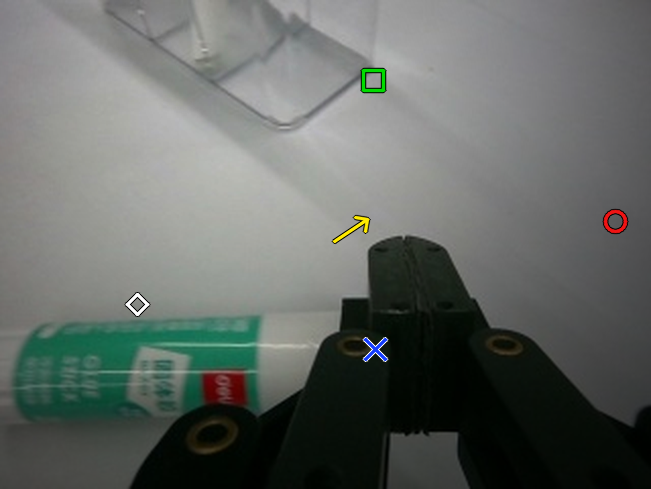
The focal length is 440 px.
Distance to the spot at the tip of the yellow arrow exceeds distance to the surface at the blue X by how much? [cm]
9.0 cm
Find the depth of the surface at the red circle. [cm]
15.5 cm
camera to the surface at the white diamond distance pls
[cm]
14.3 cm
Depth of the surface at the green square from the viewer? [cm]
19.5 cm
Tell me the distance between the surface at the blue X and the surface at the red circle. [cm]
13.5 cm
